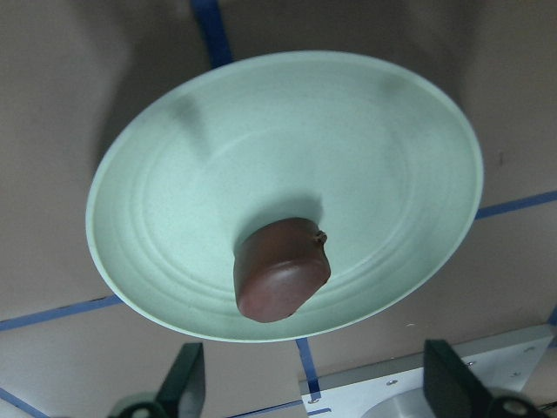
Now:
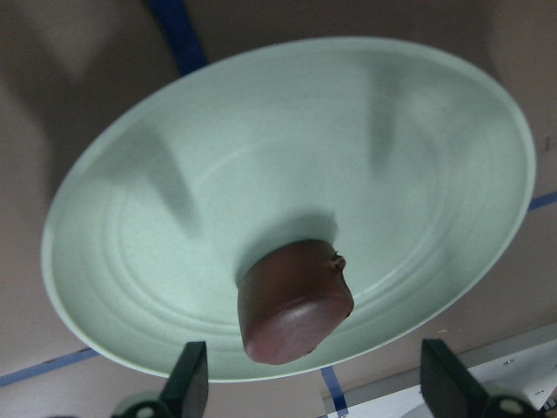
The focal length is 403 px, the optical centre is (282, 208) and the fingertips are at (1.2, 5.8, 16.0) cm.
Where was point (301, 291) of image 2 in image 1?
[288, 256]
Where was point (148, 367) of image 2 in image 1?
[151, 314]
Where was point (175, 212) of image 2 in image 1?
[192, 180]
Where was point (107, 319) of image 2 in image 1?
[124, 266]
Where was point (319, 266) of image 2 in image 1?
[305, 238]
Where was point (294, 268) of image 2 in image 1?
[284, 238]
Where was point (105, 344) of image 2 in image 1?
[121, 287]
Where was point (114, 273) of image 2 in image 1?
[135, 227]
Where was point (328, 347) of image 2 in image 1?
[307, 319]
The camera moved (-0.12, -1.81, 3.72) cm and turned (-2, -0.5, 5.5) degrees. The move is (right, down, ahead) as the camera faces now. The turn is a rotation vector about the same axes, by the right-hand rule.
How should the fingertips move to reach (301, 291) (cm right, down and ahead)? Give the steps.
Match in image 1: (288, 256)
Lens distortion: small
With the camera's turn undone = (288, 256) rotated by (2, 0.5, -5.5) degrees = (295, 241)
Disparity in y = 241 − 291 = -50 px
Pixels from centre = 241 − 208 = 33 px
Depth = (focal length × move down − pixels from centre × move ahead) ÷ disparity = (403 × (-1.81) − 33 × 3.72) ÷ (-50) = (-729.43 − 122.76) ÷ (-50) = -852.19 ÷ (-50) = 17.0 cm
Right of the camera = (x − centre x) × depth ÷ focal length = (301 − 282) × 17.0 ÷ 403 = 0.8 cm
Down from the camera = (y − centre y) × depth ÷ focal length = (291 − 208) × 17.0 ÷ 403 = 3.5 cm
From the fingertips = (right, down, depth) − fingertips = (0.8, 3.5, 17.0) − (1.2, 5.8, 16.0) = (-0.4, -2.3, 1.0) cm
Between the fingers? no
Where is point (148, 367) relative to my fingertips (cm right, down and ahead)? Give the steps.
Match in image 1: (151, 314)
Lens distortion: small
With the camera's turn undone = (151, 314) rotated by (2, 0.5, -5.5) degrees = (166, 311)
Disparity in y = 311 − 367 = -56 px
Pixels from centre = 311 − 208 = 103 px
Depth = (focal length × move down − pixels from centre × move ahead) ÷ disparity = (403 × (-1.81) − 103 × 3.72) ÷ (-56) = (-729.43 − 383.16) ÷ (-56) = -1112.59 ÷ (-56) = 19.9 cm
Right of the camera = (x − centre x) × depth ÷ focal length = (148 − 282) × 19.9 ÷ 403 = -6.6 cm
Down from the camera = (y − centre y) × depth ÷ focal length = (367 − 208) × 19.9 ÷ 403 = 7.9 cm
From the fingertips = (right, down, depth) − fingertips = (-6.6, 7.9, 19.9) − (1.2, 5.8, 16.0) = (-7.8, 2.1, 3.9) cm
Between the fingers? no
